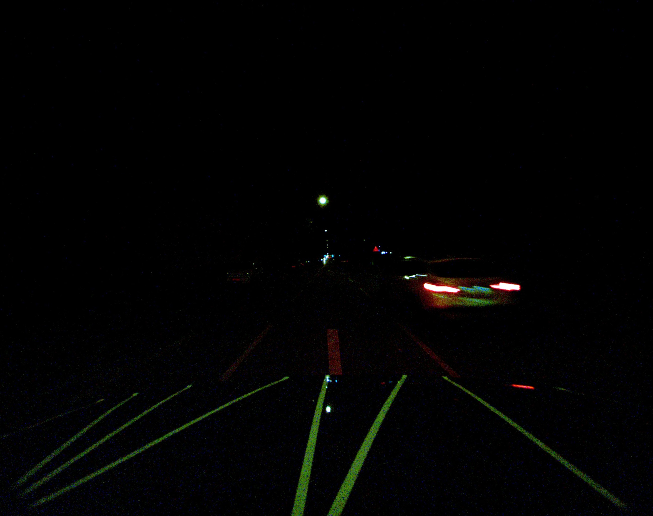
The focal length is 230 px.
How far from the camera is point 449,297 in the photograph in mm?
3561

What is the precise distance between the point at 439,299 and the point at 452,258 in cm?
990

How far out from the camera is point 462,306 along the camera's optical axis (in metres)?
3.35

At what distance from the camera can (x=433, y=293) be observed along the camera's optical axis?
13.3 feet

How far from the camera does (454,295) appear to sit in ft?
11.4

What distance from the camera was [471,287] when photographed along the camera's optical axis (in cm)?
337

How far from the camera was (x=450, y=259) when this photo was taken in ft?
41.4

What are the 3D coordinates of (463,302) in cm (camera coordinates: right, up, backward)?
(201, -61, -338)

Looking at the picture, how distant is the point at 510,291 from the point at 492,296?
1.11ft

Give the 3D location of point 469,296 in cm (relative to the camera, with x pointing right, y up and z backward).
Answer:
(204, -52, -329)

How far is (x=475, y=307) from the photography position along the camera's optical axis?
10.5 feet

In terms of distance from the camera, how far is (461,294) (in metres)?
3.37

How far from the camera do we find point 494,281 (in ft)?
11.9

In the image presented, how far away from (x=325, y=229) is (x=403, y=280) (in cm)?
4952

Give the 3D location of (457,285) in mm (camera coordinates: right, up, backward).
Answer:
(2001, -389, -3543)
